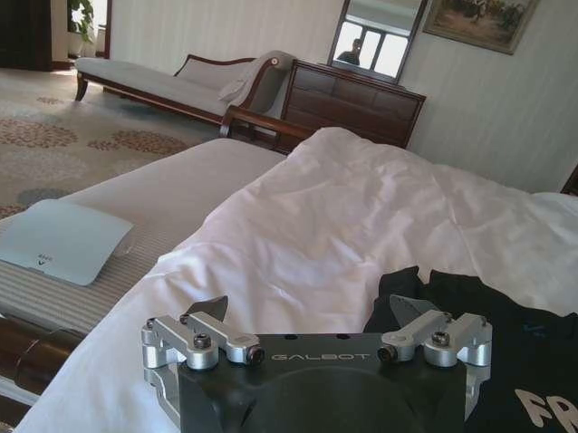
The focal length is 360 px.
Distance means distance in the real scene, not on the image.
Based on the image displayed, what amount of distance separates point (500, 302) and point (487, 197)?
2.580 feet

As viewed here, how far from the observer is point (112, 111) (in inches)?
131.51

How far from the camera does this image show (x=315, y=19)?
3360mm

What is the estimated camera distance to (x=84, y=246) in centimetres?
65.4

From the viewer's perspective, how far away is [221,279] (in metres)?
0.410

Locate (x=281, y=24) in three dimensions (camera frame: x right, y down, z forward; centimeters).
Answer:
(-7.4, -184.2, 344.3)

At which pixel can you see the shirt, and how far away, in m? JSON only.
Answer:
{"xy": [512, 339], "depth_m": 0.486}

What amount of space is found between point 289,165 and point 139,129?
2551 millimetres

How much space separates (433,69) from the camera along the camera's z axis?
3290mm

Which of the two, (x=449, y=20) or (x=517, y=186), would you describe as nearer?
(x=449, y=20)

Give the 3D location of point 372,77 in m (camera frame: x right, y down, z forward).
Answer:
(0.797, -1.321, 3.401)

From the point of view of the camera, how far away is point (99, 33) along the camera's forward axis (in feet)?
14.494

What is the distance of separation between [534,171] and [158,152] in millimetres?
3401

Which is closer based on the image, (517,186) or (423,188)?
(423,188)

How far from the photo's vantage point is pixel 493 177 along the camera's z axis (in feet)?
11.453

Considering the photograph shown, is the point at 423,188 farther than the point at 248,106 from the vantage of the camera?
No

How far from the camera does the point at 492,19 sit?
305.5 cm

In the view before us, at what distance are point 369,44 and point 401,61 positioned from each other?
337mm
